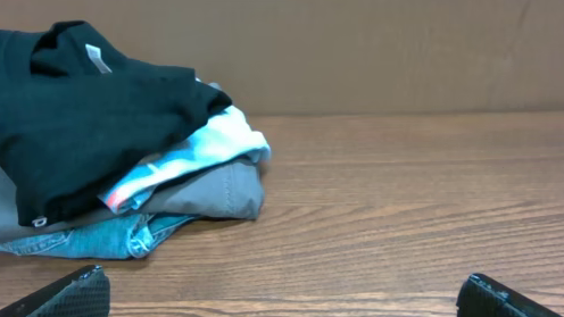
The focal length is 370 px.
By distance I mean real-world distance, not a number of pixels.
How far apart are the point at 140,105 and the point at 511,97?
59.5cm

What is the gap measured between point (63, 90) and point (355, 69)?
1.357ft

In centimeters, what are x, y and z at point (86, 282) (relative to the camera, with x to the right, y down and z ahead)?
(-4.5, 2.9, 8.6)

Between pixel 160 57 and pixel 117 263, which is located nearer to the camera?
pixel 117 263

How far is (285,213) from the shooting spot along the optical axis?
0.399 m

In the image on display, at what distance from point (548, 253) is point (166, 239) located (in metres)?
0.364

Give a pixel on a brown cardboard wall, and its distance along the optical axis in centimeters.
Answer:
(399, 19), 54.0 centimeters

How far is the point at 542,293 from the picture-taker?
0.299 m

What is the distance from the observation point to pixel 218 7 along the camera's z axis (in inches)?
20.85

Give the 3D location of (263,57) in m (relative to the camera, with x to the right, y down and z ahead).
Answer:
(-0.029, -0.157, 0.572)

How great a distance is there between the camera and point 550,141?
0.534 metres

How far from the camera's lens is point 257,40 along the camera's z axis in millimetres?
557

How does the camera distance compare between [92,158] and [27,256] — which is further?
[27,256]

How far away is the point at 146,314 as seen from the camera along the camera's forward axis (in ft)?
0.954

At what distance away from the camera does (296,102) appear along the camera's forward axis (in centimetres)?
61.7

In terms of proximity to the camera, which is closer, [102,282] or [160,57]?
[102,282]

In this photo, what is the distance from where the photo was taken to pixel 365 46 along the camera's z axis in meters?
0.562

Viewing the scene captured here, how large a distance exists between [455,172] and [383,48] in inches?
8.70
